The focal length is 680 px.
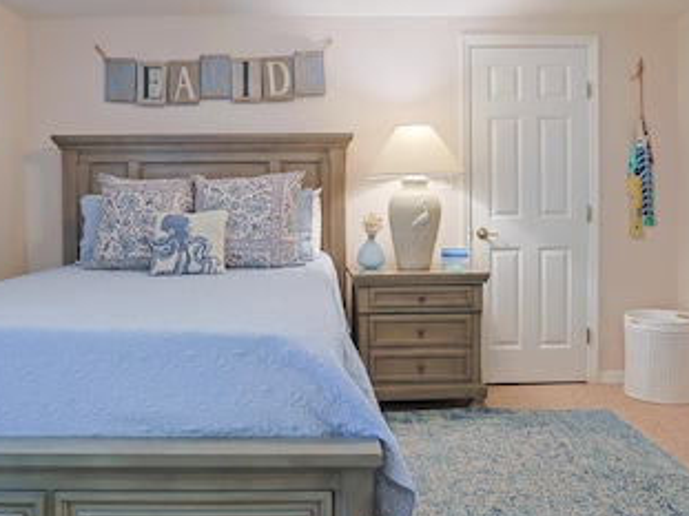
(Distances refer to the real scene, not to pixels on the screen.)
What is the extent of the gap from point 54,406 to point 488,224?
294 centimetres

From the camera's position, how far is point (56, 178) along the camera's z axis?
3981mm

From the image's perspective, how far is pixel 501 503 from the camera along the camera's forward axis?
98.2 inches

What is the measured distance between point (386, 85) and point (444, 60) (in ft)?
1.20

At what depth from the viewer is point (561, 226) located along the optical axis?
413 centimetres

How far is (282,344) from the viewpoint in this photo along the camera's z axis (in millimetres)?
1726

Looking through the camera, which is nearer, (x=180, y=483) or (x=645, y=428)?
(x=180, y=483)

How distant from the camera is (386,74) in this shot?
4030mm

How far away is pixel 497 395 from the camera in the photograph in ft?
12.9

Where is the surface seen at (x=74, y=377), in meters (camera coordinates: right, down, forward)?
(-0.68, 0.30, 1.70)

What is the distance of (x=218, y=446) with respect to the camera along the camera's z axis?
165 cm

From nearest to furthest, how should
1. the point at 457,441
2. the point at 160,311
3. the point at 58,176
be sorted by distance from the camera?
the point at 160,311
the point at 457,441
the point at 58,176

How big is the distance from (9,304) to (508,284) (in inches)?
113

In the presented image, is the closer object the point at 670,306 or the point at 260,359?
the point at 260,359

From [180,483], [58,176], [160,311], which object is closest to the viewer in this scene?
[180,483]

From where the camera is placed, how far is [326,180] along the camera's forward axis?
3901 millimetres

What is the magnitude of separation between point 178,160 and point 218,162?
227 millimetres

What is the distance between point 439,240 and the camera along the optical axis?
410 centimetres

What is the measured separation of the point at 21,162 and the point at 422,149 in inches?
90.3

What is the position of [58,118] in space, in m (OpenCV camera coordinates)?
(-1.68, -0.82, 3.97)

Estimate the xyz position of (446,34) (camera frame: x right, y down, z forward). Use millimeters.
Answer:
(593, -1312, 4028)

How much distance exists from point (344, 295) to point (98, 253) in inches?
55.3

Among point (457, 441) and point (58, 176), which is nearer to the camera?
point (457, 441)
